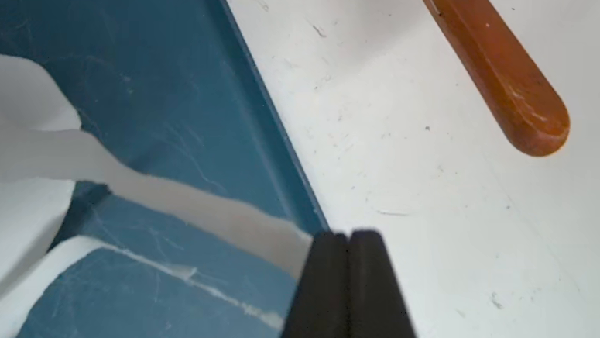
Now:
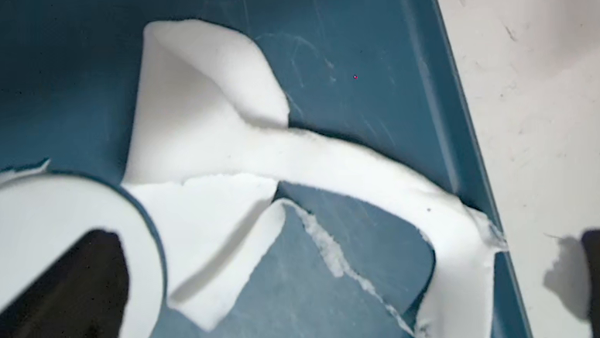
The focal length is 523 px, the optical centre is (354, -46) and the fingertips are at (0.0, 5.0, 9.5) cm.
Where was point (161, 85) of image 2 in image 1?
out of view
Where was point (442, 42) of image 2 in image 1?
[237, 42]
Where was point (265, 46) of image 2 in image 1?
[54, 68]
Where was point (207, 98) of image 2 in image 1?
out of view
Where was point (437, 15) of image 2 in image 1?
[231, 21]
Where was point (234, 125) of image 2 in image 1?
[13, 140]
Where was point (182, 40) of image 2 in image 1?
out of view
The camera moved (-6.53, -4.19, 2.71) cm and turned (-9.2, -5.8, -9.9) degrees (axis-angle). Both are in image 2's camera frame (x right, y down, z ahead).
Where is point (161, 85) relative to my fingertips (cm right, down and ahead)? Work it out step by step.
Match in image 1: out of view, so can't triangulate
Estimated depth ≈ 16.8 cm
Right of the camera ≈ -6.2 cm
Down from the camera ≈ 3.9 cm
From the fingertips = (right, down, depth) − fingertips = (-6.2, 3.9, 16.8) − (0.0, 5.0, 9.5) = (-6.2, -1.1, 7.3) cm
Between the fingers? no
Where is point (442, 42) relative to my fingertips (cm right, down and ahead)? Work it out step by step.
Match in image 1: (237, 42)
Lens distortion: small
Without the rotation = (237, 42) rotated by (9.2, 5.8, 9.9) degrees = (287, -59)
Disparity in x = 287 − 442 = -155 px
Pixels from centre = 287 − 354 = -67 px
Depth = (focal length × move right − pixels from centre × move ahead) ÷ disparity = (523 × (-6.53) − (-67) × 2.71) ÷ (-155) = (-3415.19 − (-181.57)) ÷ (-155) = -3233.62 ÷ (-155) = 20.9 cm
Right of the camera ≈ 3.5 cm
Down from the camera ≈ 3.3 cm
From the fingertips = (right, down, depth) − fingertips = (3.5, 3.3, 20.9) − (0.0, 5.0, 9.5) = (3.5, -1.7, 11.4) cm
Between the fingers? no
